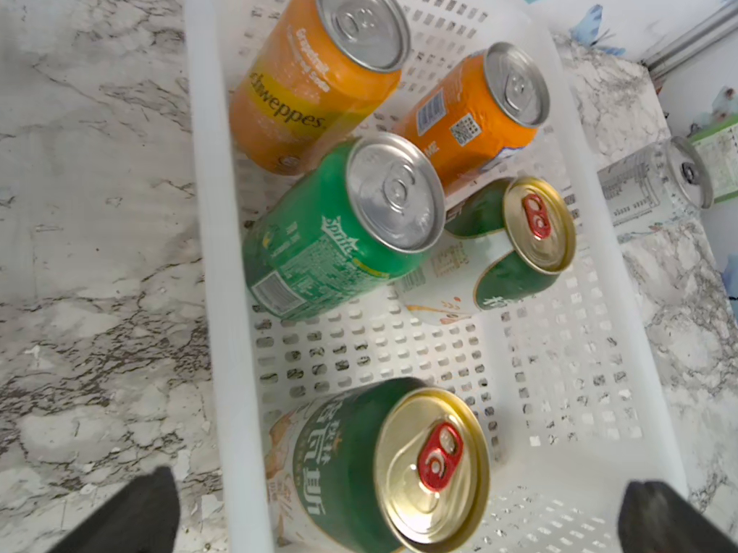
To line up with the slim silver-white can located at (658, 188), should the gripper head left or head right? right
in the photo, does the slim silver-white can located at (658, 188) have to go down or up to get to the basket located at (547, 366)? down
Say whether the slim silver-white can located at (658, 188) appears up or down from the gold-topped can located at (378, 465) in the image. up
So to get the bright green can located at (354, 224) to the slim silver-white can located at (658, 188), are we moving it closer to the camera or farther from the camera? farther
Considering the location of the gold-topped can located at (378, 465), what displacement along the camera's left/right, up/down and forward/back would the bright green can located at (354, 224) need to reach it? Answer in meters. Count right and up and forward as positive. 0.011, -0.075, -0.034
